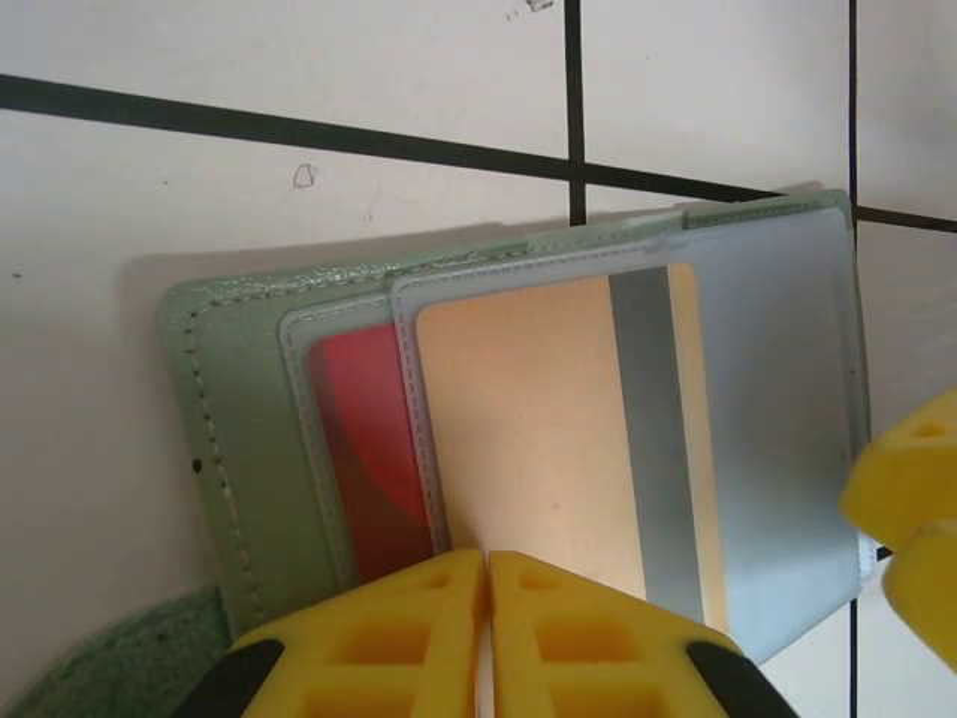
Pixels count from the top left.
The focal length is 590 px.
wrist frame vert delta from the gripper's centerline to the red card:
1.0 inches up
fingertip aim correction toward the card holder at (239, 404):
1.3 inches left / 1.3 inches up
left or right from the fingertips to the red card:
Left
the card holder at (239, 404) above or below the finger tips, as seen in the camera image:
Above
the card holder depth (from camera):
3.1 inches
